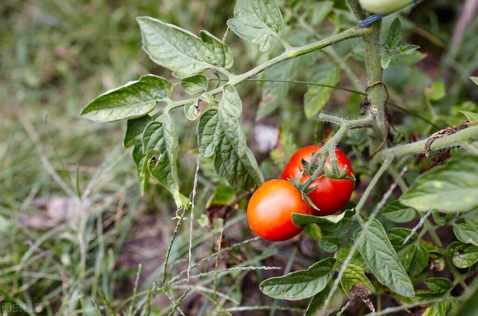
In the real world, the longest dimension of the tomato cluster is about 7.9 cm.
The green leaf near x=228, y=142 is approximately 3.0 cm in width.
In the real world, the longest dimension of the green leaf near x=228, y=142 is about 6.8 cm.
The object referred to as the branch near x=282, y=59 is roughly 14.3 cm long.
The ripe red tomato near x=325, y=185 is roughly 4.9 cm across.
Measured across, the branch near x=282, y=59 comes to 0.5 cm.
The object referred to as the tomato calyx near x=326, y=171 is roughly 3.8 cm long.
